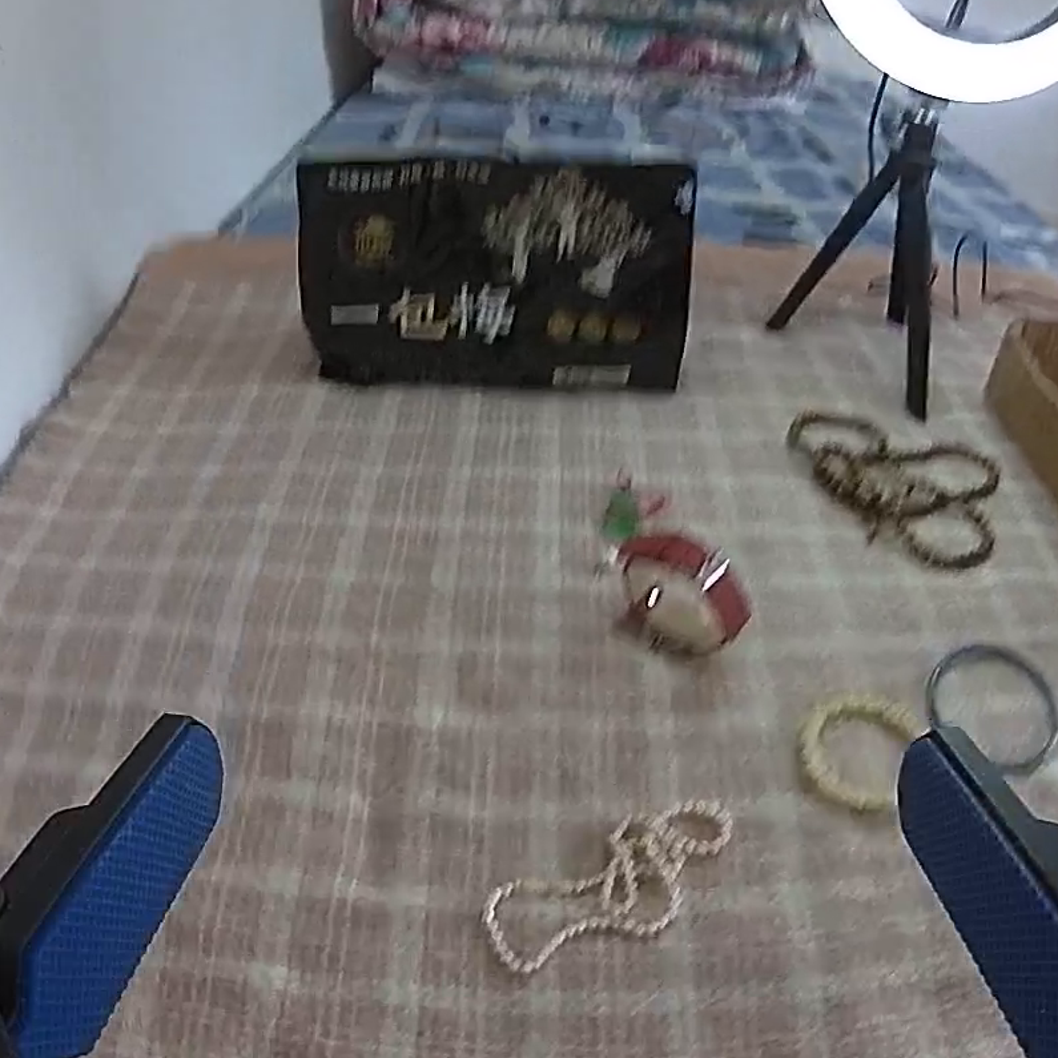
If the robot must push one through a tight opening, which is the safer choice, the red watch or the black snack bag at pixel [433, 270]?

the red watch

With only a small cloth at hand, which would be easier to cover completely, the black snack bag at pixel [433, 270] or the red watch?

the red watch

